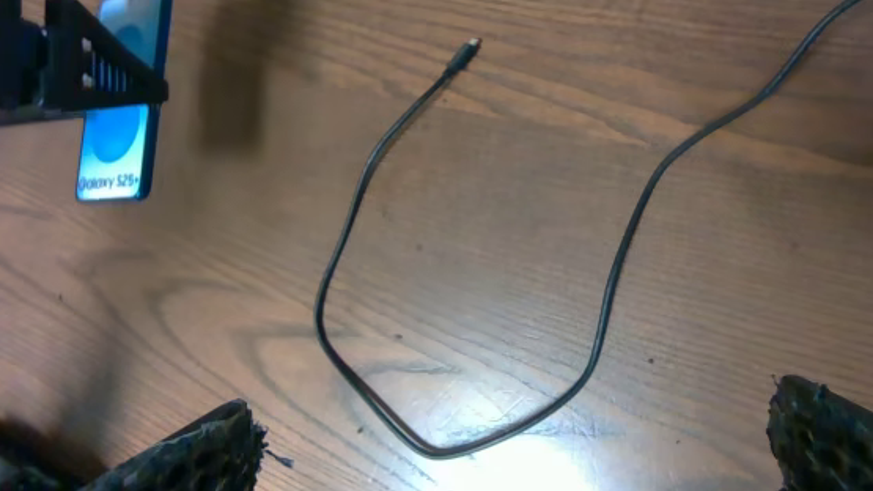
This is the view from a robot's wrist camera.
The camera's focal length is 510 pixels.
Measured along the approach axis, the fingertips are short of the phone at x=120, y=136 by 27.6 centimeters.
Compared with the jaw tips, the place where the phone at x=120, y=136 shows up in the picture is higher.
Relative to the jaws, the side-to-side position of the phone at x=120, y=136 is 26.4 centimeters to the left.
